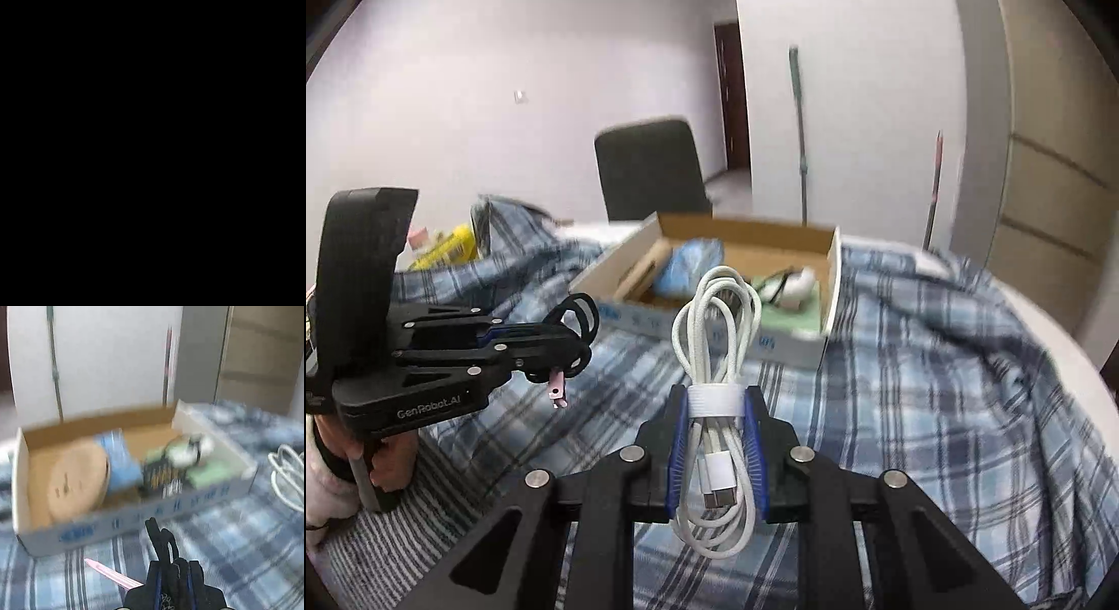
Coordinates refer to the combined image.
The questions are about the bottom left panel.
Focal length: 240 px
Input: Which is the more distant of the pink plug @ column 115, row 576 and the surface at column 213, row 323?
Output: surface at column 213, row 323
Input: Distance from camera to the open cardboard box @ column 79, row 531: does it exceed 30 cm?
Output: Nope.
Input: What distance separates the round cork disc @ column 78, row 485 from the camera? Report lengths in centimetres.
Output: 19.1
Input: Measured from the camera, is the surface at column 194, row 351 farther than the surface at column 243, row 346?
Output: Yep.
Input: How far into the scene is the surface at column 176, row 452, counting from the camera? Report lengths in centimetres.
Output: 25.6
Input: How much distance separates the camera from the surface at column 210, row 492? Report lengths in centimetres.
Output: 22.3
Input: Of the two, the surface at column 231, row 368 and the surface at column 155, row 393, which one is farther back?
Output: surface at column 155, row 393
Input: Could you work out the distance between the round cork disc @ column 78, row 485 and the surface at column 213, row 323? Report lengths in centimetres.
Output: 105.8
